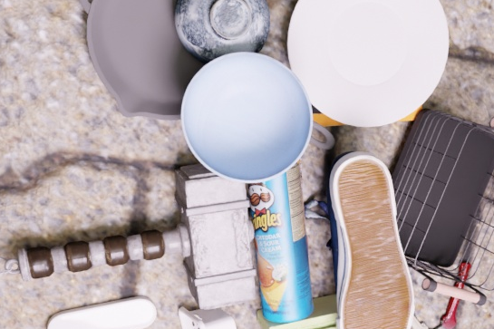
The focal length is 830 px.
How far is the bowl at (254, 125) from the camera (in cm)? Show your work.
Endpoints: (180, 117), (311, 117)
Actual size: about 15.6 cm
Apparent size = 311 - 180 = 131 px
Distance = focal length * actual size / apparent size = 830 * 15.6 / 131 = 98.8 cm
